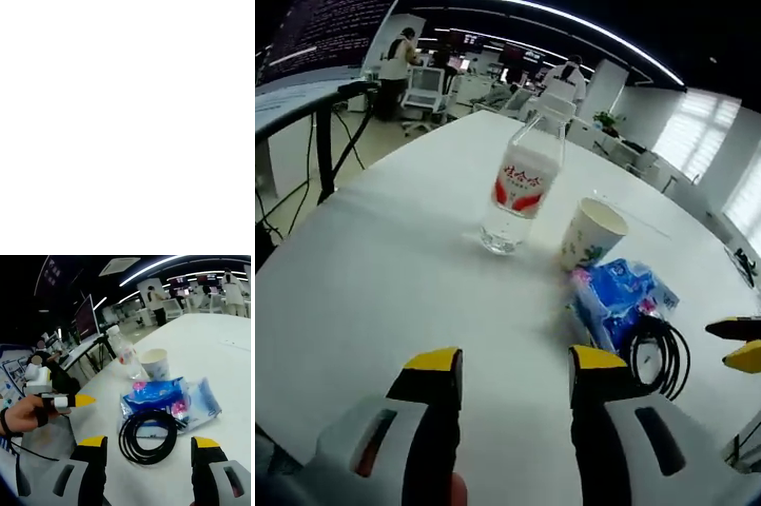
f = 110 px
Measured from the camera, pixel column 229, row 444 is 3.8 in away.
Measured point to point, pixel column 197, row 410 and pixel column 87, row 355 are 57.9 in apart.
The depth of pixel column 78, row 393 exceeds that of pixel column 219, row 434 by 15.1 in.
